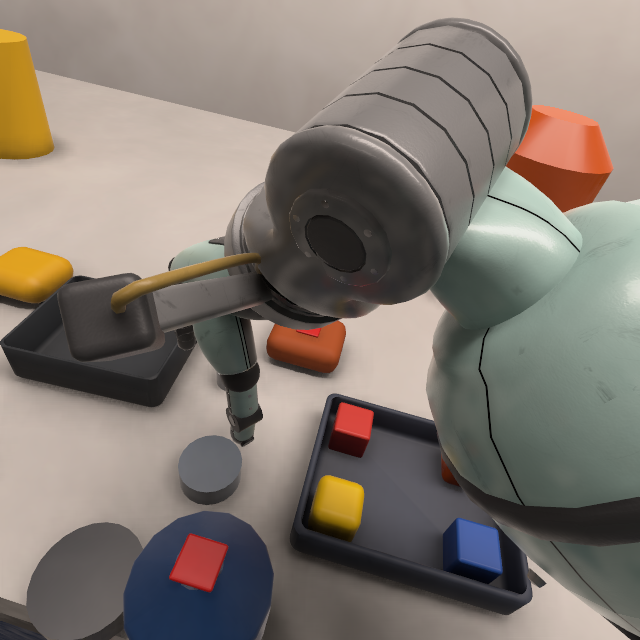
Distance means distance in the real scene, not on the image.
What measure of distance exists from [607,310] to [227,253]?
126mm

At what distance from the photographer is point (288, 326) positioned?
170 mm

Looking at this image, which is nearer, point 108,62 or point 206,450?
point 206,450

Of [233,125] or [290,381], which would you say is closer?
[290,381]

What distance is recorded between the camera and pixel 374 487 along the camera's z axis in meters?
0.366

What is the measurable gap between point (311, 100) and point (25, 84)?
1.130 m

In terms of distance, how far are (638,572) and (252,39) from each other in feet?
6.034

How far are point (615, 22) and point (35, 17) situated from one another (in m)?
2.124

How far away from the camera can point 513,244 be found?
0.102 m

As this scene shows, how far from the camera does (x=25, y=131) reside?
72.3 cm

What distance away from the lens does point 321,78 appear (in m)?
1.556

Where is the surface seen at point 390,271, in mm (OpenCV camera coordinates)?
(17, -12, 99)

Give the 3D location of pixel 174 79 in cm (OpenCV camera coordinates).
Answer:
(-59.6, -98.6, 167.4)

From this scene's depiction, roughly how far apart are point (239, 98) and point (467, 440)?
184.8cm

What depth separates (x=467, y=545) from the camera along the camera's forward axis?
1.007 ft

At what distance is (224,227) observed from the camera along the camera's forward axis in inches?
26.64

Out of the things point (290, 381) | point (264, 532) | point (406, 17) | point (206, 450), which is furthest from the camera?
point (406, 17)

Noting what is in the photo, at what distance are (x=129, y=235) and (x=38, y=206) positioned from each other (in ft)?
0.524

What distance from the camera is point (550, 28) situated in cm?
132.5

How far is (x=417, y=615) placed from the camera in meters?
0.302

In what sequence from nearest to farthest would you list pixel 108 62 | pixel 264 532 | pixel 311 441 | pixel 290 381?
pixel 264 532 → pixel 311 441 → pixel 290 381 → pixel 108 62

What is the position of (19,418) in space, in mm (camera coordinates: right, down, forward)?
(-271, 89, 368)

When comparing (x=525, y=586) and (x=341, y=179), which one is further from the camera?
(x=525, y=586)
